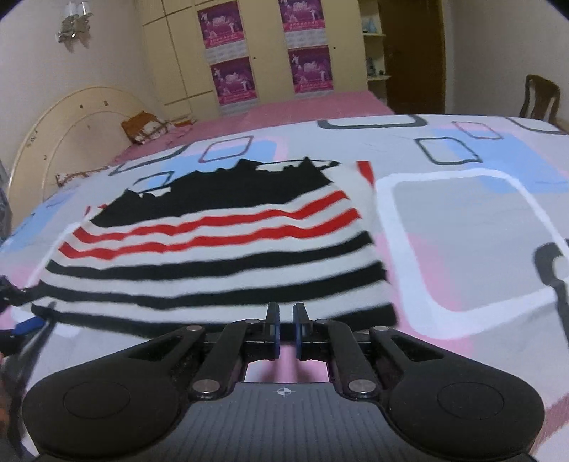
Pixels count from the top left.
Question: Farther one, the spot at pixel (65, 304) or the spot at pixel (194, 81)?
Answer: the spot at pixel (194, 81)

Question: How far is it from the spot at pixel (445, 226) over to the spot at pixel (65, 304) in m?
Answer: approximately 0.460 m

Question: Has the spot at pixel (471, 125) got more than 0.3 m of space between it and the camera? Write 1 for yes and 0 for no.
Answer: 1

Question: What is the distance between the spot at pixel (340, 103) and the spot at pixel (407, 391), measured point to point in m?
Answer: approximately 1.762 m

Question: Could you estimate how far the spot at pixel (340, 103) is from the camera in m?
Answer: approximately 1.496 m

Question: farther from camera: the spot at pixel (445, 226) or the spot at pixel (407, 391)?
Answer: the spot at pixel (445, 226)

